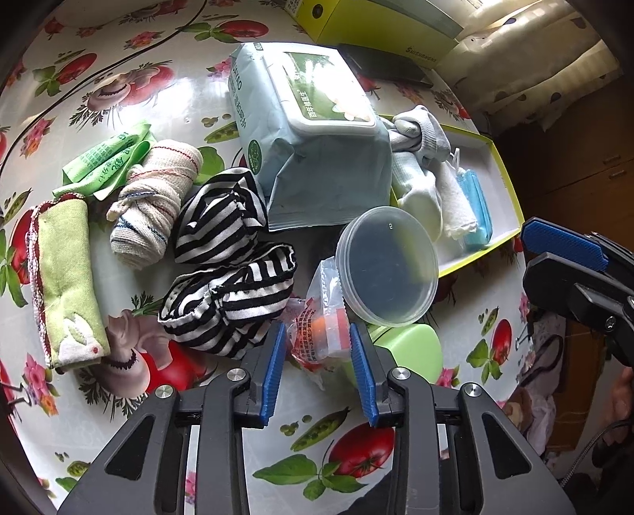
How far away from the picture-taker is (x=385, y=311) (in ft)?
0.425

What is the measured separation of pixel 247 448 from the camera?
0.141m

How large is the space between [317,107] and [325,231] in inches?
3.66

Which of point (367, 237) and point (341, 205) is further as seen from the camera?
point (341, 205)

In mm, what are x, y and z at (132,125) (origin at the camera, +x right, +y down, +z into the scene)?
(-160, -123, 141)

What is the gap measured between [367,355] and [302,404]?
0.342 feet

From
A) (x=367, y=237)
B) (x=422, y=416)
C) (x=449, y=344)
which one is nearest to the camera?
(x=422, y=416)

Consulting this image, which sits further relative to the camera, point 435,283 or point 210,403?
point 435,283

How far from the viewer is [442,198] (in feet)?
0.698

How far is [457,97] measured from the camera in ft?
1.295

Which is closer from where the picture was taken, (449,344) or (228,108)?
(228,108)

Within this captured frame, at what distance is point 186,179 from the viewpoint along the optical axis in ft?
0.424

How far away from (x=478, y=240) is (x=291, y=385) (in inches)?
9.33

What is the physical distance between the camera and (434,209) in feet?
0.544

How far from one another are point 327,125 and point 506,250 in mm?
342

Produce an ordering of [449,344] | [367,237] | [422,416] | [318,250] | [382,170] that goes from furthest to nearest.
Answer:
[449,344]
[318,250]
[382,170]
[367,237]
[422,416]

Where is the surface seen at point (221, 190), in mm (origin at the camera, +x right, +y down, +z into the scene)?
(-59, -48, 140)

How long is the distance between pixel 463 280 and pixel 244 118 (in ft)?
0.878

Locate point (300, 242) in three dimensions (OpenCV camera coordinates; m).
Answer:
(-0.011, -0.017, 0.179)

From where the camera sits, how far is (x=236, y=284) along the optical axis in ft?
0.447

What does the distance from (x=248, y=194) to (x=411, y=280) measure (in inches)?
4.53

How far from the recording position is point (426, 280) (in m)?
0.146

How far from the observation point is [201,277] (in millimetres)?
140
